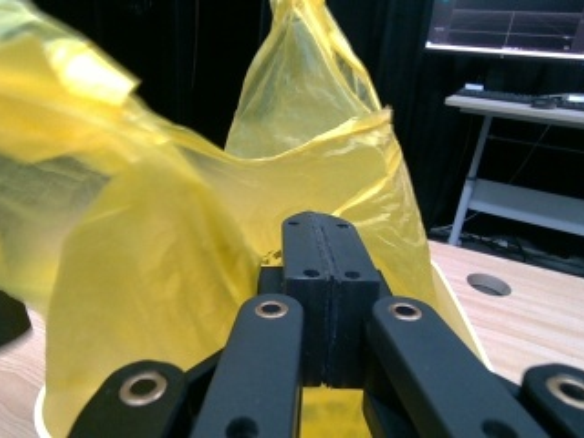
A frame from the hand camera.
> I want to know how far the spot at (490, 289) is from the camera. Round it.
0.47 m
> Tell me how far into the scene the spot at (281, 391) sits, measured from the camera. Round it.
0.05 m
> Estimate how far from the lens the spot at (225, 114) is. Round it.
1.55 m
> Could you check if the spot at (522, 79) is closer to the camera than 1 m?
no
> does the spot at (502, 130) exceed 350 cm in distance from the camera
no
